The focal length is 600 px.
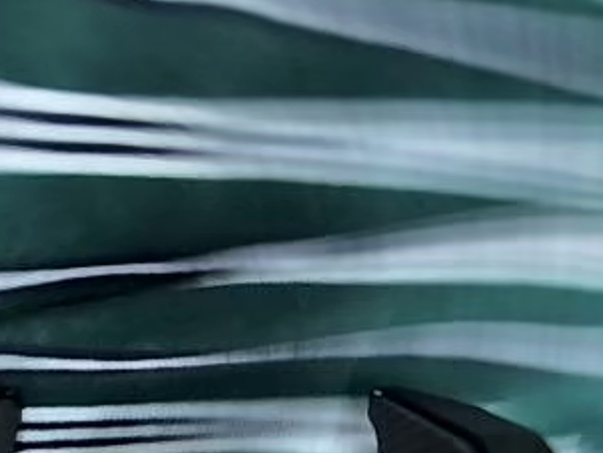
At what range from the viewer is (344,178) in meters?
0.103

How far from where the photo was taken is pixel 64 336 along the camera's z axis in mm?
86

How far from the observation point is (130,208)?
88 mm

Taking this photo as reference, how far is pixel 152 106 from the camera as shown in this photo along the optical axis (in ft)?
0.296

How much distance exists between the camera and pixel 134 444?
0.092 meters

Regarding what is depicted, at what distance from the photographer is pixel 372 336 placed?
0.352 ft

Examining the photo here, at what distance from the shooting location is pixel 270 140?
0.319ft

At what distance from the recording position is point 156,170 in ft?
0.295

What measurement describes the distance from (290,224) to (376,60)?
0.028m

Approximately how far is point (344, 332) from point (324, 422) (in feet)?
0.055

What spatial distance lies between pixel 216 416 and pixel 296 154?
44mm

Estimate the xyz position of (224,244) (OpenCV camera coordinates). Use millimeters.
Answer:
(-12, 3, 95)

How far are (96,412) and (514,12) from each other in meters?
0.093

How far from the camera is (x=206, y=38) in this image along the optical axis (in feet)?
0.304

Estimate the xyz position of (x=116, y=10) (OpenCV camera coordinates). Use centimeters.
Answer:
(-2.6, -3.0, 8.9)

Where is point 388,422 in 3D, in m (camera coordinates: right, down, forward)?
(0.013, 0.028, 0.087)

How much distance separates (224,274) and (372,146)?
32mm
